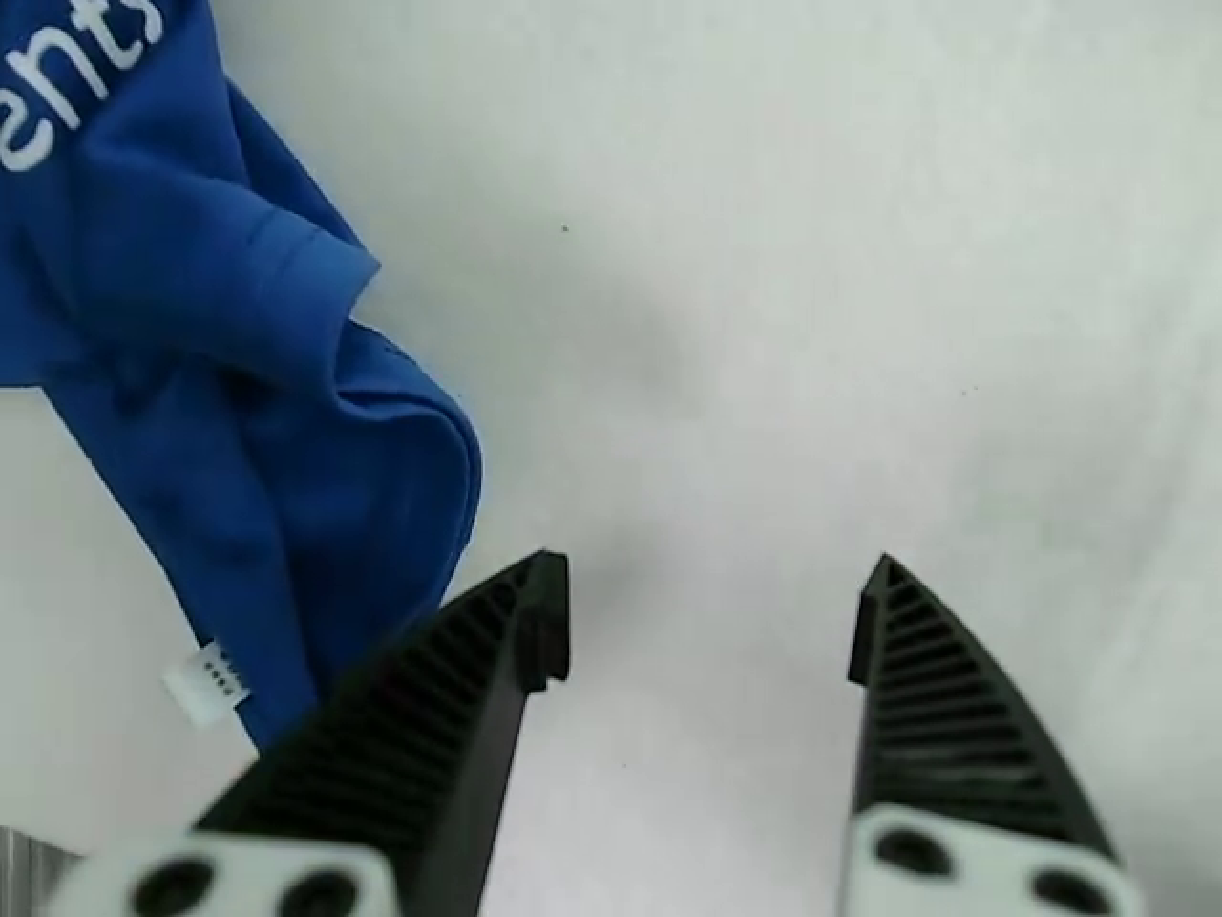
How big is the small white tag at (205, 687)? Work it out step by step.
Real span: about 1.4 cm
Edges: (186, 658), (225, 716)
Span in the image = sqrt((225 - 186)^2 + (716 - 658)^2) = 70 px
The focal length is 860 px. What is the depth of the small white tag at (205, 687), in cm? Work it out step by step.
Depth = focal length * real span / span in the image = 860 * 1.4 / 70 = 17.2 cm
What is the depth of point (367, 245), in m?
0.17
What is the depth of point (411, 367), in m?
0.15
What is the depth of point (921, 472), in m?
0.16
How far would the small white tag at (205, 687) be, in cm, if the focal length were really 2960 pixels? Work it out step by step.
Depth = focal length * real span / span in the image = 2960 * 1.4 / 70 = 59.2 cm
